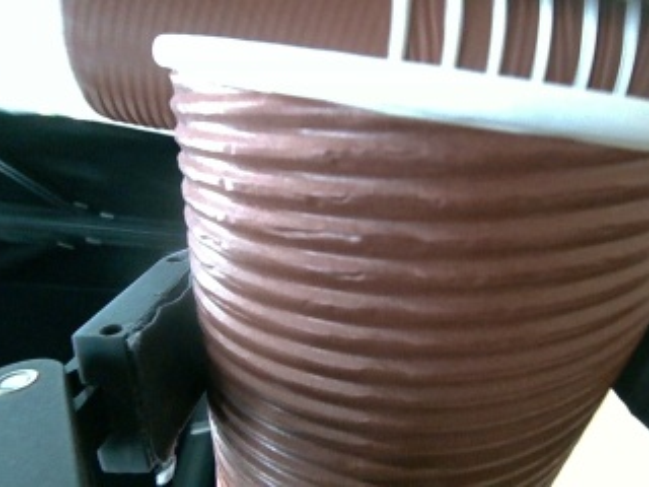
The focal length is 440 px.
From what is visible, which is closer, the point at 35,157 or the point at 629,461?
the point at 629,461

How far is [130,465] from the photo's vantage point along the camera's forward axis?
0.071 meters

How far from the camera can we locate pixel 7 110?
3.977 feet

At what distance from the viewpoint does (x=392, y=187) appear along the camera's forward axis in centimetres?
4.4

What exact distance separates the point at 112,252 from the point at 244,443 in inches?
61.56

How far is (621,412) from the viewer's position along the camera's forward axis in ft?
0.681

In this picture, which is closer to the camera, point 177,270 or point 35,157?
point 177,270

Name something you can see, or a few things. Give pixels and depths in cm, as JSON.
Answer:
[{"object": "cup", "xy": [443, 305], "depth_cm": 4.8}]

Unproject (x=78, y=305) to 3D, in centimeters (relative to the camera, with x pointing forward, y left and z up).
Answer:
(139.5, 73.8, -18.7)

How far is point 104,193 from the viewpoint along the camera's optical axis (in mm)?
1387

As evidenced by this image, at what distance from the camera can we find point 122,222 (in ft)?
4.765

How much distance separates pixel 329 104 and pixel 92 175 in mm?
1472

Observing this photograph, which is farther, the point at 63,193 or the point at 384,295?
the point at 63,193

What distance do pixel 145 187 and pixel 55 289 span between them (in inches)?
15.74

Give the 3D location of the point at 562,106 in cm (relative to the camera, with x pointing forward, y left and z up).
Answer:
(4.0, -2.2, 1.3)

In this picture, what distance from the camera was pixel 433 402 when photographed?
0.174 feet

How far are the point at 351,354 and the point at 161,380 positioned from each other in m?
0.035

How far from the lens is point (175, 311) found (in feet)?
0.243
